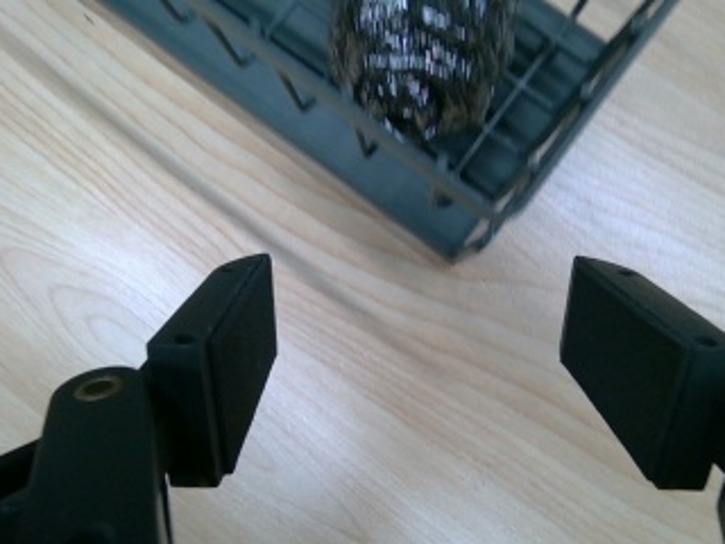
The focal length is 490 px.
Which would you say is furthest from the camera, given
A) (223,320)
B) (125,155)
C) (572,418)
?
(125,155)

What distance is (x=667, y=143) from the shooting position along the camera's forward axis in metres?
0.202

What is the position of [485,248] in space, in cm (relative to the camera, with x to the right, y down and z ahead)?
(5.2, -1.0, 20.5)

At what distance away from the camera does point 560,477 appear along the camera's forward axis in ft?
0.654

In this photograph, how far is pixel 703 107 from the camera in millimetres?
202

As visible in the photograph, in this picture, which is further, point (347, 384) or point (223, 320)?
point (347, 384)

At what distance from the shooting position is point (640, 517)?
19.6cm

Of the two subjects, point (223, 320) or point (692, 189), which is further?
point (692, 189)

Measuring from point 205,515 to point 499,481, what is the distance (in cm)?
12.5

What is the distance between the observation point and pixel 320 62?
191 millimetres

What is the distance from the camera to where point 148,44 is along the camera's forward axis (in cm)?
22.2

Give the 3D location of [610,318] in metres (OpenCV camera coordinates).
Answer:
(0.044, 0.008, 0.086)

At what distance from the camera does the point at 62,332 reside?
0.220 metres

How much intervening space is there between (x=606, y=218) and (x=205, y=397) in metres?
0.186

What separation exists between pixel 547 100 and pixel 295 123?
9.7 centimetres

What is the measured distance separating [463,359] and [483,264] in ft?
0.134

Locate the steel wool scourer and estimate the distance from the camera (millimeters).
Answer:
(422, 55), 121 millimeters

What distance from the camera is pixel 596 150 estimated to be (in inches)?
8.04
